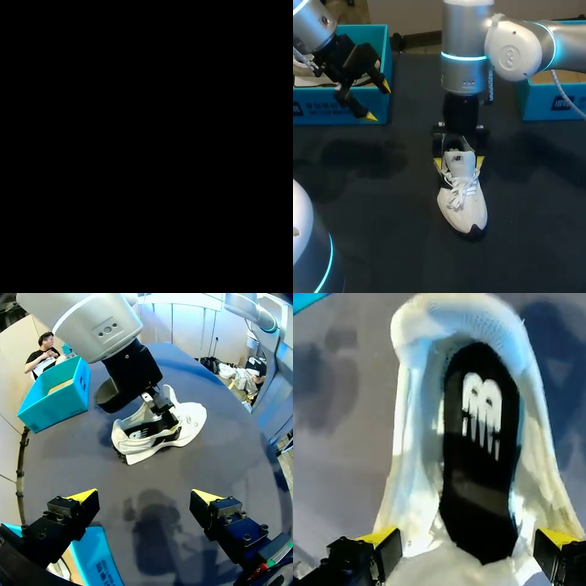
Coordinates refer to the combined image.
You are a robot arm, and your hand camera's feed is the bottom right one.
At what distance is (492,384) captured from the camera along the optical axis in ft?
0.38

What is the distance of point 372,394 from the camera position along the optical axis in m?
0.18

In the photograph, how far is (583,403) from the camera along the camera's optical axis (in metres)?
0.14

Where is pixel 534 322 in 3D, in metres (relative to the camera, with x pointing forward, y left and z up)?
(0.129, -0.079, 0.110)

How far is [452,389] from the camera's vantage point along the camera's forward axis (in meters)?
0.14

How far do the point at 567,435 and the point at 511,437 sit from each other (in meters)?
0.08

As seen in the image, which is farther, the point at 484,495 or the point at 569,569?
the point at 484,495

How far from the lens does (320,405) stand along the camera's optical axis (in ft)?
0.67

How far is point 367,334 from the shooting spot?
16.8 centimetres

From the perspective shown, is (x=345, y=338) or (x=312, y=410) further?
(x=312, y=410)

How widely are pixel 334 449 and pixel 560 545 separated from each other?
25.0cm

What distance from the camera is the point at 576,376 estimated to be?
0.431ft

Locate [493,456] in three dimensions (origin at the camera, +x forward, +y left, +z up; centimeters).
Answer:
(12.7, -3.8, -1.2)

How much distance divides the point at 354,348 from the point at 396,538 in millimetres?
190

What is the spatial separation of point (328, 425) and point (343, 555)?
18.7 cm

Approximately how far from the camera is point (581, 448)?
0.15 metres

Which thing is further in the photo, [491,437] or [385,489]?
[385,489]
